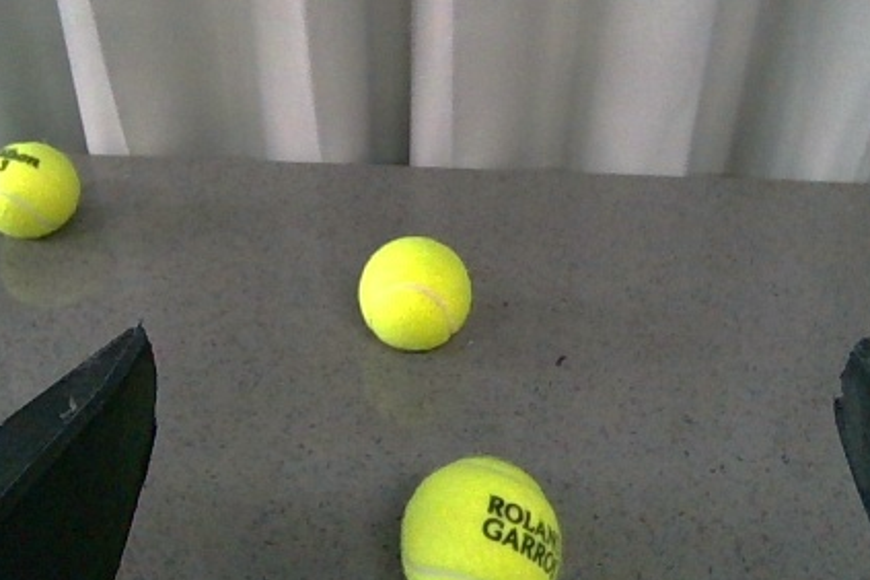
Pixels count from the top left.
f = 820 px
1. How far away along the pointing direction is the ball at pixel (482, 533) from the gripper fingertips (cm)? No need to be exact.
13 cm
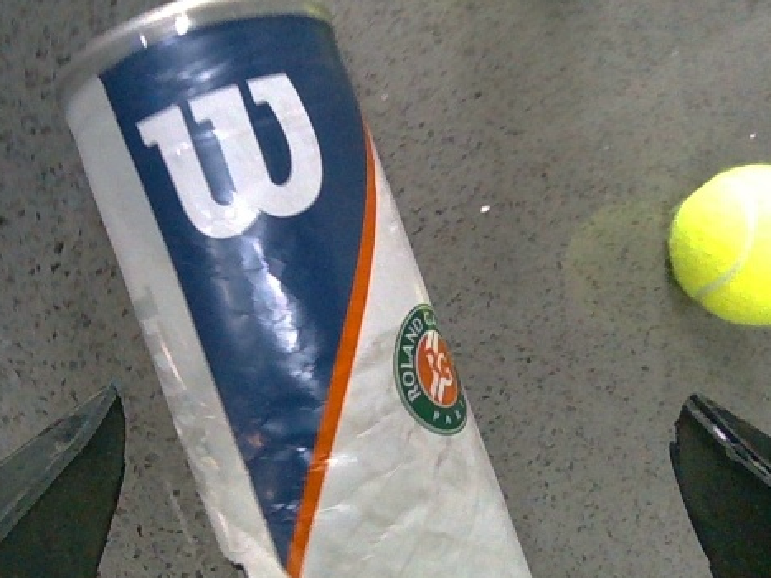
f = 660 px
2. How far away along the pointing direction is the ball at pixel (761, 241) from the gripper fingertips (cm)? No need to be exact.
16 cm
